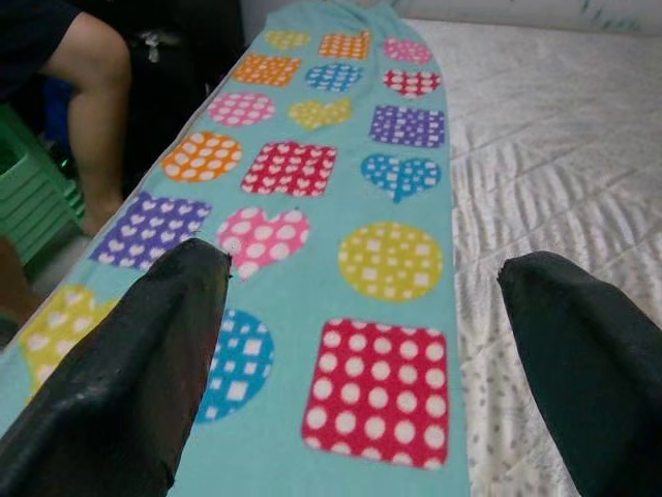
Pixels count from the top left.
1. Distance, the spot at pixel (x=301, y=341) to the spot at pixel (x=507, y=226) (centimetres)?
Approximately 33.1 cm.
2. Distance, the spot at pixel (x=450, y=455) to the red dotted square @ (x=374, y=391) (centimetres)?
Approximately 8.6 cm.
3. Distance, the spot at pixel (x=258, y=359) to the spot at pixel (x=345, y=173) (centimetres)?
Approximately 33.7 cm.
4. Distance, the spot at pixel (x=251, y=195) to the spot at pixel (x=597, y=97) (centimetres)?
Approximately 73.6 cm.
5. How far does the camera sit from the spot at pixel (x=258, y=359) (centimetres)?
The spot at pixel (x=258, y=359) sits about 43.9 cm away.
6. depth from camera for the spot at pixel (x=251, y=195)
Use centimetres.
Estimated at 62.5 cm.
